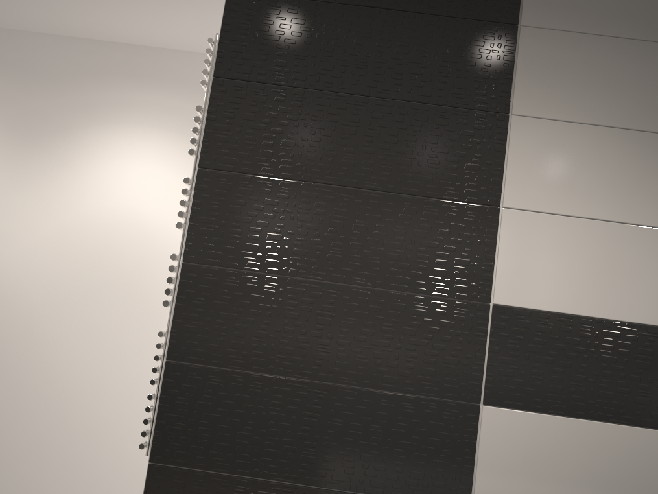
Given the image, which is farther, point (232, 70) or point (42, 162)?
point (42, 162)

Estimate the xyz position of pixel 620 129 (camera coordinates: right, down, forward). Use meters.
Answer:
(0.86, -0.35, 1.67)

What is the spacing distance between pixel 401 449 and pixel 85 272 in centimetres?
194

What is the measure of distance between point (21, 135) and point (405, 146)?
2210 millimetres

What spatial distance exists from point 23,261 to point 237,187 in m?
1.75

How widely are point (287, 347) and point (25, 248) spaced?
74.4 inches

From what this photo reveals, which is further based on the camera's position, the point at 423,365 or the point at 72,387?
the point at 72,387

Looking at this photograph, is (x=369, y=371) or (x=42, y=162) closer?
(x=369, y=371)

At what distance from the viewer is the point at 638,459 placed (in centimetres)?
159

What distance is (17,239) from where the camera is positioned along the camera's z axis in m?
2.88

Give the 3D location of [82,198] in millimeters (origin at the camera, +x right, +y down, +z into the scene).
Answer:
(-1242, -244, 2891)

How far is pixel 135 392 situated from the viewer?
9.19 ft

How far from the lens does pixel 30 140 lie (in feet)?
9.59

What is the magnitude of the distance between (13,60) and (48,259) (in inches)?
42.0

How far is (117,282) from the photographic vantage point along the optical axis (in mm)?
2850

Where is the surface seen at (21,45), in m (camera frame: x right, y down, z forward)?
(-1.61, -1.05, 2.97)

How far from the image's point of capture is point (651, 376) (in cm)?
161

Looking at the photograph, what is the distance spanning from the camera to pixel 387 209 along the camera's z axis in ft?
5.45

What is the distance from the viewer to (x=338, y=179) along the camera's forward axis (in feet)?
5.49

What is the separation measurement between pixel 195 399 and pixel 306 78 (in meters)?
0.98

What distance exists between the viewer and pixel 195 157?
175 centimetres
